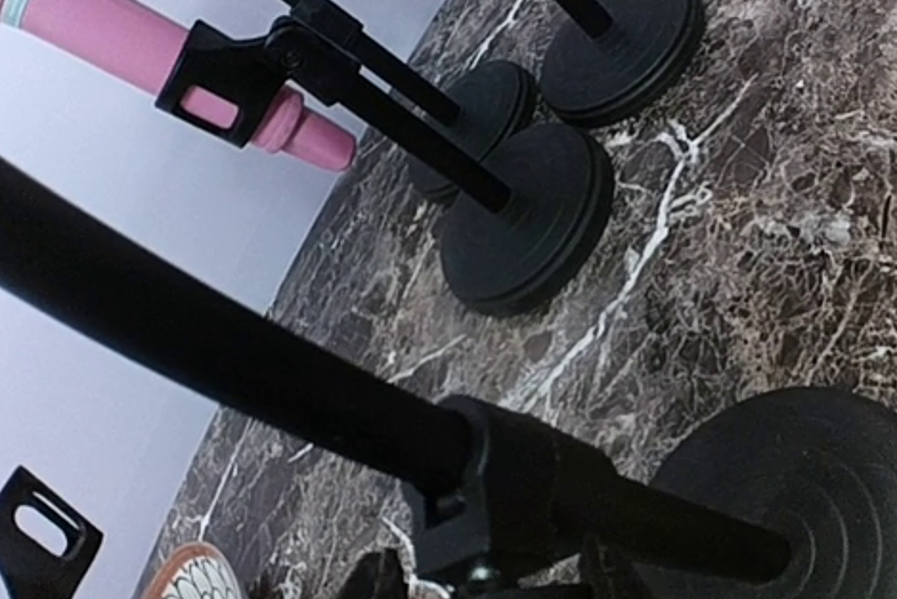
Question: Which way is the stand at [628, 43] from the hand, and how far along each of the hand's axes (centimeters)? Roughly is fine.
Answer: right by 8, then up by 4, then forward by 28

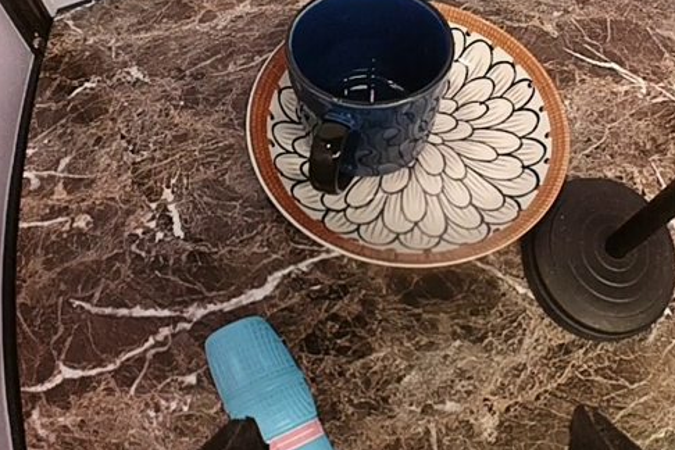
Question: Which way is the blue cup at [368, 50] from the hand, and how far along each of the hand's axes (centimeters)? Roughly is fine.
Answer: left by 3, then up by 5, then forward by 24

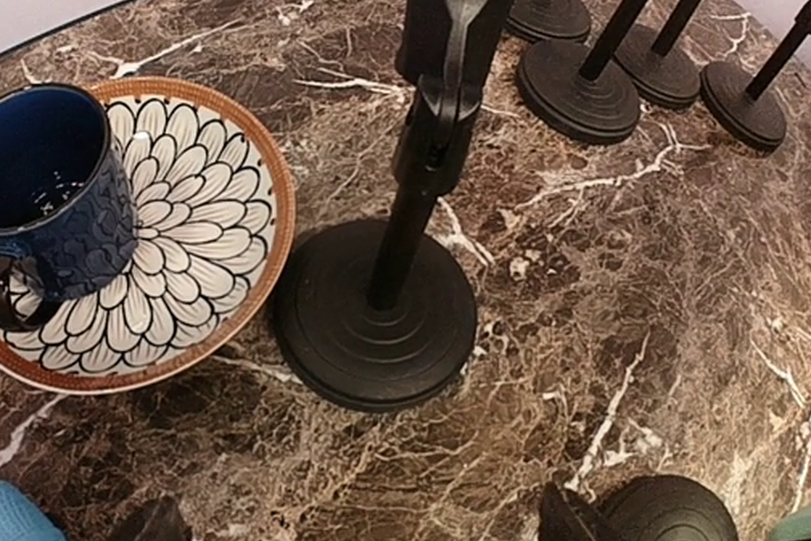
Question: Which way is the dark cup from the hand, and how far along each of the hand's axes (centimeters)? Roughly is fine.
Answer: left by 18, then up by 0, then forward by 20

